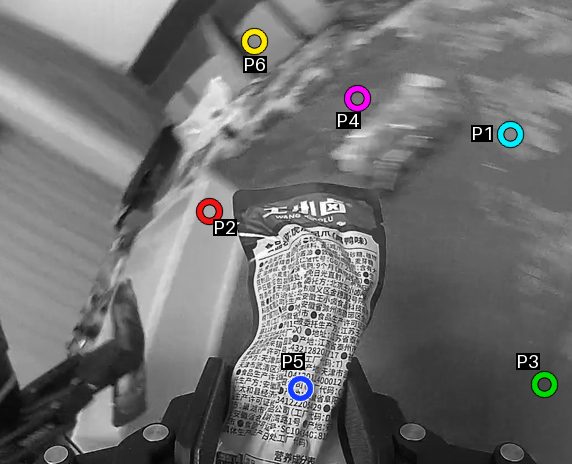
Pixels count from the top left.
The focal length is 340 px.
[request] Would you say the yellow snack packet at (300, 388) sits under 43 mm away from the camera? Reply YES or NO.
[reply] NO
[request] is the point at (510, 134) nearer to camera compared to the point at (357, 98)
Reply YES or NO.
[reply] YES
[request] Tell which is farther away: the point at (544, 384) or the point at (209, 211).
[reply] the point at (209, 211)
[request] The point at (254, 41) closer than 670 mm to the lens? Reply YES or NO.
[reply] NO
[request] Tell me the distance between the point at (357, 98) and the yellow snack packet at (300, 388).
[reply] about 501 mm
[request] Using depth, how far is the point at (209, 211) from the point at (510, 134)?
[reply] about 423 mm
